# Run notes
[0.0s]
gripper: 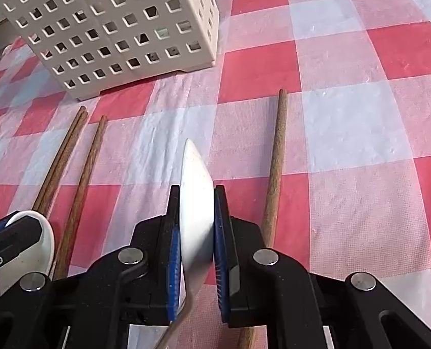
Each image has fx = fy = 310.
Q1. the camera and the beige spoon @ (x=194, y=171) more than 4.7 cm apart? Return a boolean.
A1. true

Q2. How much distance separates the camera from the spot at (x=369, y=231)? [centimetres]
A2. 13 cm

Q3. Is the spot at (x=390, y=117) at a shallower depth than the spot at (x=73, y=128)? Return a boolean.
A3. true

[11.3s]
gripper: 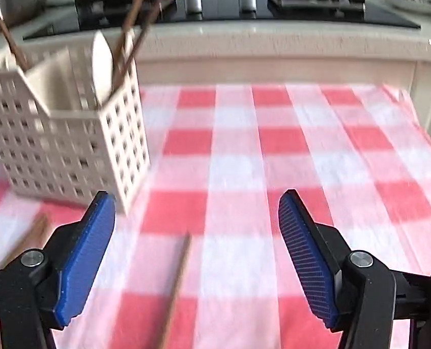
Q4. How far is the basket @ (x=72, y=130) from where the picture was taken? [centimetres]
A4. 22 cm

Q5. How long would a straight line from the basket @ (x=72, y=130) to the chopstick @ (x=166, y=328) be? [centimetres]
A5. 16 cm

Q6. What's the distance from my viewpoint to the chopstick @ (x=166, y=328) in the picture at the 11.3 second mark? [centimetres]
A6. 20 cm

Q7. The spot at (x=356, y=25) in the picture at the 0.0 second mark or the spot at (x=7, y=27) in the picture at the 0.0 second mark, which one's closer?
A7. the spot at (x=356, y=25) in the picture at the 0.0 second mark

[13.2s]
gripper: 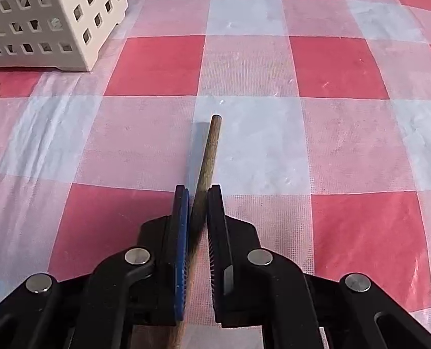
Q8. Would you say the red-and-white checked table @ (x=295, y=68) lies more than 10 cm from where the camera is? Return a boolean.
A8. true

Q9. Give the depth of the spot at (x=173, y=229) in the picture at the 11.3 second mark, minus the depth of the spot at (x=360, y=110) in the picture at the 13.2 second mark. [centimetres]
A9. 11 cm

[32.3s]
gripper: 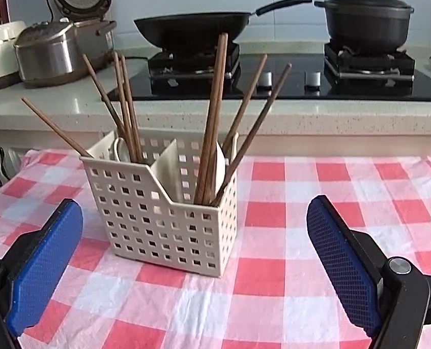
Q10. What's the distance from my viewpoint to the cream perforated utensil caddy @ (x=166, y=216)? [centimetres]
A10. 31 cm

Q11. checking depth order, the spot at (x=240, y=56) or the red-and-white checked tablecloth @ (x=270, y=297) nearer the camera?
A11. the red-and-white checked tablecloth @ (x=270, y=297)

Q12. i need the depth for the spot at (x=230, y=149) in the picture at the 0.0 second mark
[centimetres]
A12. 18 cm

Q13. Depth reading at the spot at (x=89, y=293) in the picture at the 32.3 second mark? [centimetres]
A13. 33 cm

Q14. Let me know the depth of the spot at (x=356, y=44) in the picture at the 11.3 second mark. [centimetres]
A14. 43 cm

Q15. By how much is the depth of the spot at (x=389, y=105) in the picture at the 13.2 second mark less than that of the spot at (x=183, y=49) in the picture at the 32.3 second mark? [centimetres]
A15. 57 cm

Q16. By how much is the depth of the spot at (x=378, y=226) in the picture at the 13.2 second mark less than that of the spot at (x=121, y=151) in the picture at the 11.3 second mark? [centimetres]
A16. 13 cm

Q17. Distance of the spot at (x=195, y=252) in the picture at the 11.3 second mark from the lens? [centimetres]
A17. 25 cm

